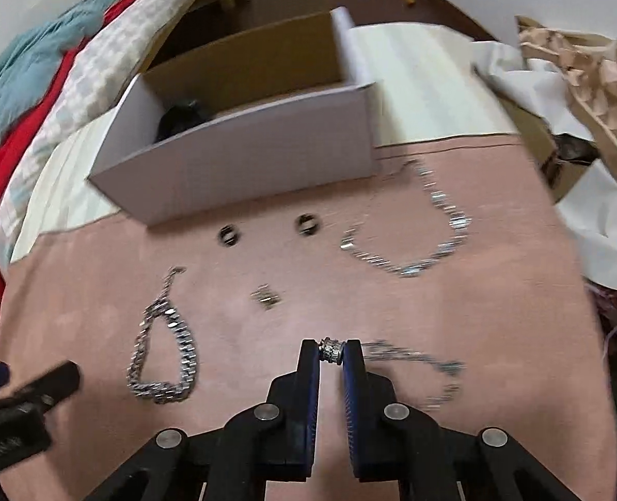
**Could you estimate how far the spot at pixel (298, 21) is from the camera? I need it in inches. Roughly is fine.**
Roughly 8 inches

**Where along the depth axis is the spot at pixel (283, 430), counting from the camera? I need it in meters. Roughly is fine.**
Roughly 0.07 meters

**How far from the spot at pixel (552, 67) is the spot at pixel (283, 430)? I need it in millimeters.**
Roughly 836 millimeters

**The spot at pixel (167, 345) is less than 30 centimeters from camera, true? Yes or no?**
Yes

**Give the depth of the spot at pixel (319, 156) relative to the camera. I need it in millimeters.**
Roughly 180 millimeters

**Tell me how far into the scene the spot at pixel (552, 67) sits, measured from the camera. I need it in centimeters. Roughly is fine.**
Roughly 48 centimeters

